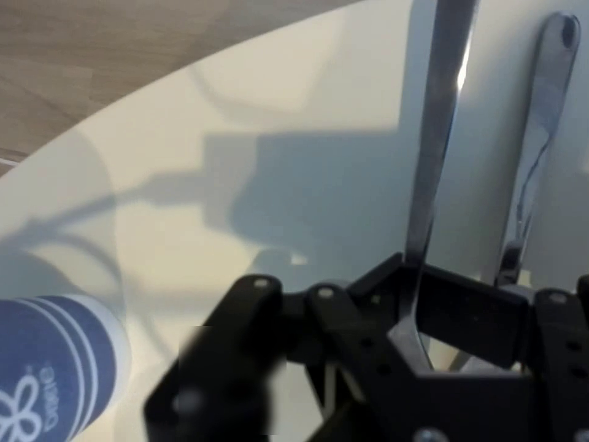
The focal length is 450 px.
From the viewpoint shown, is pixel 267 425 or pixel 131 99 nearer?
pixel 267 425

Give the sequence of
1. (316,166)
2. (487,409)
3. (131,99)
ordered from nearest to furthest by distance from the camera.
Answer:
(487,409) < (316,166) < (131,99)

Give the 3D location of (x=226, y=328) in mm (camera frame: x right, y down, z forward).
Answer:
(-16, 26, 109)

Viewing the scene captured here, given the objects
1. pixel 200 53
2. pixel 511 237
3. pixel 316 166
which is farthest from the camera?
pixel 200 53

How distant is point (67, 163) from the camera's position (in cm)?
22.7

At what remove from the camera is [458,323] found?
0.11 meters

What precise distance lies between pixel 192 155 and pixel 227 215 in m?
0.03

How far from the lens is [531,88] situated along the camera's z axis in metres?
0.17

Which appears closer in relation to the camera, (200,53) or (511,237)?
(511,237)

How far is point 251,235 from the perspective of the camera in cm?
20.0

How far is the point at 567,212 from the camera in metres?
0.16

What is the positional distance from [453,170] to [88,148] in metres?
0.17

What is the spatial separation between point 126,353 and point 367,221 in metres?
0.13

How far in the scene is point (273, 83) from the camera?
0.20 meters

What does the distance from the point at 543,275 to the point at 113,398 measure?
0.623 feet

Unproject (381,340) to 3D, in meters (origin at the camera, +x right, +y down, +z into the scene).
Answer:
(0.019, 0.026, 0.098)

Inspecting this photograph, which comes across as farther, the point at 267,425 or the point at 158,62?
the point at 158,62

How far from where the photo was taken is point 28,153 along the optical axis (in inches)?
48.13

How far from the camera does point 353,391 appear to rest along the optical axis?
9.0 cm

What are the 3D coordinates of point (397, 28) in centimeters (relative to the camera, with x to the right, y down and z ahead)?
(4.2, -7.8, 18.2)

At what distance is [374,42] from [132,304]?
0.16 metres

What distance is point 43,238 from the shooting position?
0.23m

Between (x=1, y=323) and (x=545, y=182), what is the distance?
0.20 metres
